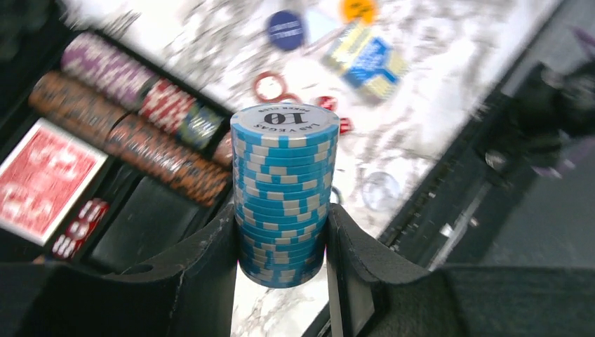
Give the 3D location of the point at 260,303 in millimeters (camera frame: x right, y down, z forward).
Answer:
(-44, 147, 339)

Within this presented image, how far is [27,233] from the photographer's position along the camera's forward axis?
10.36 inches

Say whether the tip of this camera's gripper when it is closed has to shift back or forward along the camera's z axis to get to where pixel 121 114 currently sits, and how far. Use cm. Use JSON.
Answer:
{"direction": "forward", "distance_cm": 12.6}

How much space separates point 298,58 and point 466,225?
320mm

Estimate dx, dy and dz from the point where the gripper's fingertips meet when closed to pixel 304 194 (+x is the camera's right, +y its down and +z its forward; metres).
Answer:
(0.009, -0.011, -0.043)

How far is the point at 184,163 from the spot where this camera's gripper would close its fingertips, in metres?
0.171

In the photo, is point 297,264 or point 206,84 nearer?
point 297,264

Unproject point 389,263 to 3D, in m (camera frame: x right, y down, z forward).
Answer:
(0.022, 0.023, 0.076)

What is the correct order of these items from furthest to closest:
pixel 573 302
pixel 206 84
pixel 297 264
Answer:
pixel 206 84, pixel 297 264, pixel 573 302

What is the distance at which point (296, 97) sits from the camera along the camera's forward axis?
1.204ft

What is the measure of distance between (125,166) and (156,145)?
1.90 inches

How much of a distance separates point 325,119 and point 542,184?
0.508m

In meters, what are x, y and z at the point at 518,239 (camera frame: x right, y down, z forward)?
(0.322, 0.099, 0.443)

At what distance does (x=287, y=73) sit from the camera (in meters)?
0.366

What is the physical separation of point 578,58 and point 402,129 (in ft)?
1.209

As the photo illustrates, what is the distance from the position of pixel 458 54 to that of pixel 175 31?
385mm

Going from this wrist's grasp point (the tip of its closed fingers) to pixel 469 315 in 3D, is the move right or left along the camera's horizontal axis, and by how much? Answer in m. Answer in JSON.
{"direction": "right", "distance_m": 0.027}

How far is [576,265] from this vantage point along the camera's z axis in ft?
1.544

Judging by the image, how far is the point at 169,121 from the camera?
0.286 metres

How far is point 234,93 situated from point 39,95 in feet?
0.571

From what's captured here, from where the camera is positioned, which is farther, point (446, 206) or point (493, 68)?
point (493, 68)

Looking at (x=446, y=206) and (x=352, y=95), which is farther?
(x=446, y=206)

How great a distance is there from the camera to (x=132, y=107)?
286 millimetres

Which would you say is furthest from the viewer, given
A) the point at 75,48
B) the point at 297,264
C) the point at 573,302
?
the point at 75,48

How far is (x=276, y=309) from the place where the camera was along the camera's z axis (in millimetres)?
344

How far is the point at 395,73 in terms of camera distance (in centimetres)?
38.3

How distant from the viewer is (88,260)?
0.284 metres
